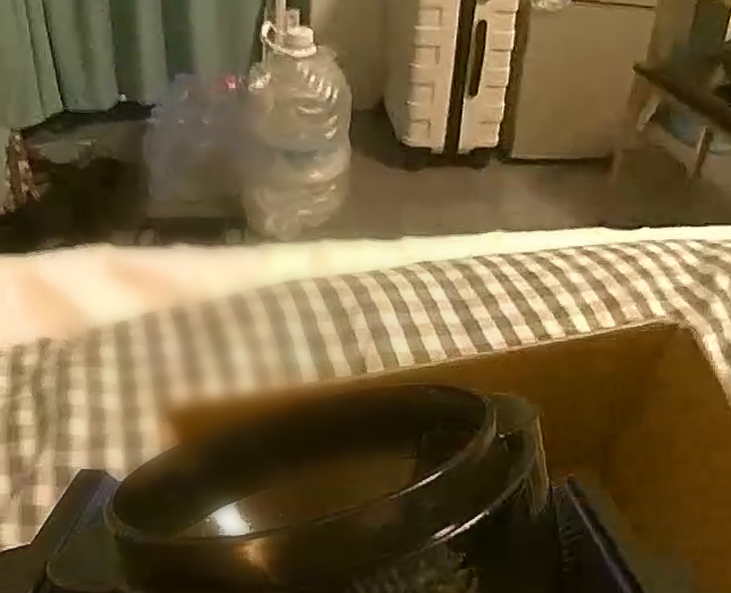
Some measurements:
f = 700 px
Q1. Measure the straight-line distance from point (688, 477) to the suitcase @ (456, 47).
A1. My estimate is 5.3 ft.

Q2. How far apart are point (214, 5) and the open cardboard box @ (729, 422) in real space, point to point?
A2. I'd say 6.9 ft.

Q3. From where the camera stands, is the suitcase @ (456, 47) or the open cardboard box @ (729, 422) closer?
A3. Going with the open cardboard box.

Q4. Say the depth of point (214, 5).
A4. Roughly 6.6 ft.

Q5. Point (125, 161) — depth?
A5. 6.1 ft or so.

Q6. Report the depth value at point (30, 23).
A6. Close to 6.1 ft.

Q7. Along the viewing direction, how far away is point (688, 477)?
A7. Its depth is about 0.9 ft.

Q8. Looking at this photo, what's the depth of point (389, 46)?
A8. Depth: 6.5 ft.

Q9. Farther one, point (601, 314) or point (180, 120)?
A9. Point (180, 120) is more distant.

